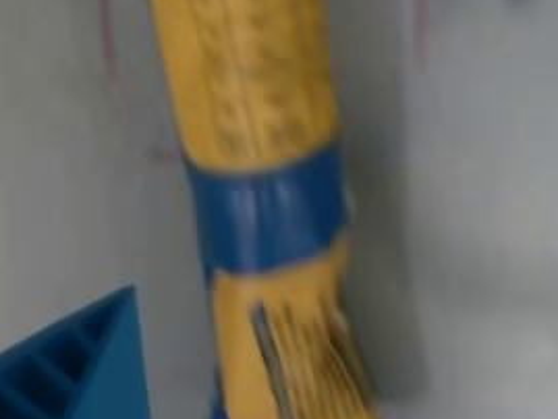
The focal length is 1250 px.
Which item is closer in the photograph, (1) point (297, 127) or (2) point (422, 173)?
(1) point (297, 127)

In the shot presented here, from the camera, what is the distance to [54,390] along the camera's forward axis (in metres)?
0.131

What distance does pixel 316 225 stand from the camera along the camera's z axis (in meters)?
0.249

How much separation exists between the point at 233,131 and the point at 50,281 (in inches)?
2.90

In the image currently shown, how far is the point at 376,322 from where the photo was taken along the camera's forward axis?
0.944 feet

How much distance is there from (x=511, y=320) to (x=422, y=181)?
0.130ft

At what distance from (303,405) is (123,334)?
122 millimetres

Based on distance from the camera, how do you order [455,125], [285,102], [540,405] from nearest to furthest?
1. [285,102]
2. [455,125]
3. [540,405]

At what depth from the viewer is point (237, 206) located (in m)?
0.245

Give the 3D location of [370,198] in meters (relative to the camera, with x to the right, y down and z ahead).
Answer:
(0.020, -0.003, 0.278)

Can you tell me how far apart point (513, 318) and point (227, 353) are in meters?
0.069

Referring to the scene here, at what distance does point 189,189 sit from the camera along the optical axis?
25.6cm

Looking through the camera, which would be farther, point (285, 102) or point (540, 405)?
point (540, 405)

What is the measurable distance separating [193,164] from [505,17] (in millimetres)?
72

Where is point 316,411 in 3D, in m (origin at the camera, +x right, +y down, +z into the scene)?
(0.008, 0.043, 0.262)

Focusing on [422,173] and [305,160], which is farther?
[422,173]

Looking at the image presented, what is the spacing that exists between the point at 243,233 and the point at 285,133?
0.072 feet

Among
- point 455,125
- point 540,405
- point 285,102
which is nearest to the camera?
point 285,102

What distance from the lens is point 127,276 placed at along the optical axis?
0.288 m

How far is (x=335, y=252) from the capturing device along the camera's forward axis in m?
0.255

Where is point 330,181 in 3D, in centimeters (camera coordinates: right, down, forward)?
(1.0, -0.6, 25.0)

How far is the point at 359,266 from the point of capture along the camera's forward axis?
0.283 metres

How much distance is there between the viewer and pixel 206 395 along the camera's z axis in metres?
0.297
